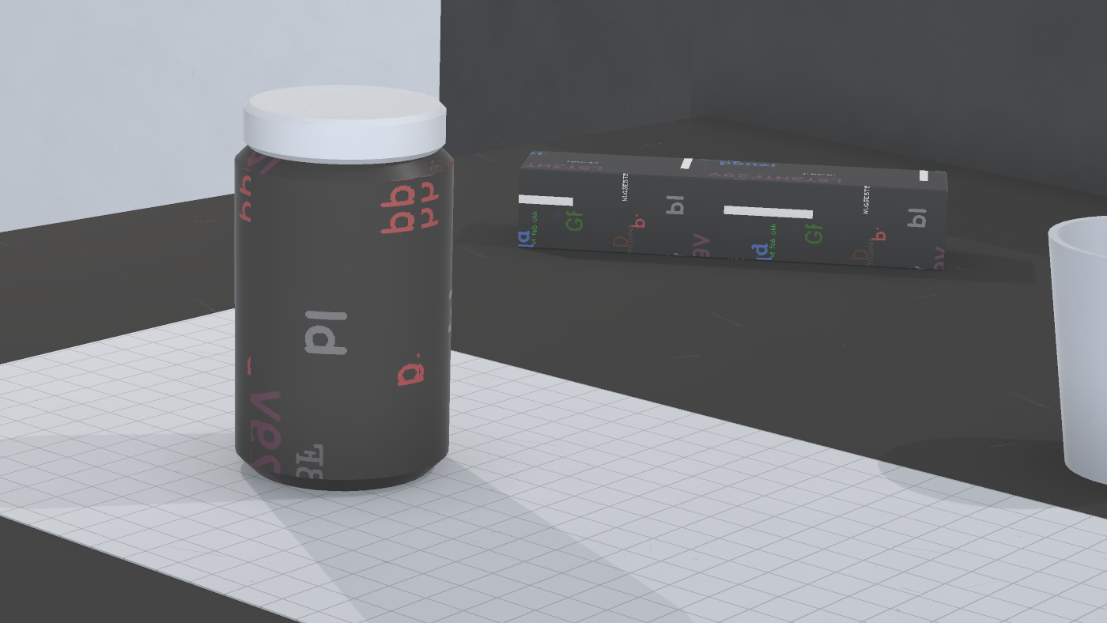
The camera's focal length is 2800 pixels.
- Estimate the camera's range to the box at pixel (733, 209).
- 1296 mm
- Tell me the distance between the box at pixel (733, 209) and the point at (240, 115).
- 2690 mm
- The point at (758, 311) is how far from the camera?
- 1211 mm
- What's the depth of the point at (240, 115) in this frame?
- 3925 mm
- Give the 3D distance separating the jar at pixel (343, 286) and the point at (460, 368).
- 182 mm
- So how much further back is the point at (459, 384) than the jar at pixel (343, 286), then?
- 155 mm
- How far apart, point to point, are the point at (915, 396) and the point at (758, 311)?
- 137 mm
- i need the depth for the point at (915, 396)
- 1089 mm
